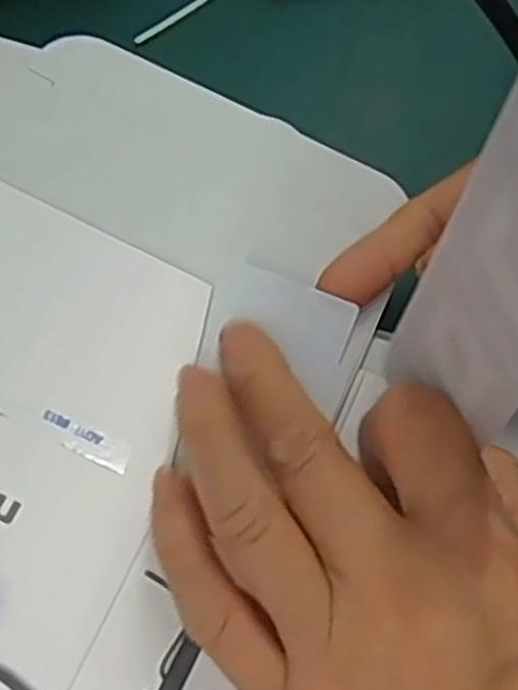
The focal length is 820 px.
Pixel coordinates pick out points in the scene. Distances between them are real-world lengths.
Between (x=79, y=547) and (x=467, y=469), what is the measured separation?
0.353ft

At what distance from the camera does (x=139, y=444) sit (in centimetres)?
24.0

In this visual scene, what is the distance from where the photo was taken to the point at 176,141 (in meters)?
0.275

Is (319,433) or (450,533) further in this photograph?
(319,433)

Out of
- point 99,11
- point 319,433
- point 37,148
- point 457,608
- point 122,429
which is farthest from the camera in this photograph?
point 99,11

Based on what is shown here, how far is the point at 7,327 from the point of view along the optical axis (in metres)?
0.245

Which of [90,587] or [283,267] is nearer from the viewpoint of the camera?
[90,587]

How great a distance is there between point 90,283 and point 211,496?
0.288 ft

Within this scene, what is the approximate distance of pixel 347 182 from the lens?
0.928 feet

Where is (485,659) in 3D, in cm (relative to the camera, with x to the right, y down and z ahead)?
(4.6, 6.4, 17.4)

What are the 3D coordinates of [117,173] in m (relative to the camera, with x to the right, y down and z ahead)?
(-0.047, -0.057, 0.266)

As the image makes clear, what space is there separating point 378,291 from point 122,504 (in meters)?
0.101

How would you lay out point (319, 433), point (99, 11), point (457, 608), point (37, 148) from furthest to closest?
point (99, 11) > point (37, 148) > point (319, 433) > point (457, 608)

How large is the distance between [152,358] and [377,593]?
101mm

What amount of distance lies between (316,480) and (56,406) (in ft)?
0.277

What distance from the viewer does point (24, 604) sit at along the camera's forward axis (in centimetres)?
22.3

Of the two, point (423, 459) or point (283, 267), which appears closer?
point (423, 459)

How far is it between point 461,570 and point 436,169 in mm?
223

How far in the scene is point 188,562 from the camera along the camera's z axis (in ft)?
0.658

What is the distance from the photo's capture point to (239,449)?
20.5 centimetres

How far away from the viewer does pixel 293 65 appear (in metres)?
0.359

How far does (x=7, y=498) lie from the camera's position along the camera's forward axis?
23.0 cm

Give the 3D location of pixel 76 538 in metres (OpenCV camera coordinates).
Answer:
(-0.051, 0.053, 0.230)
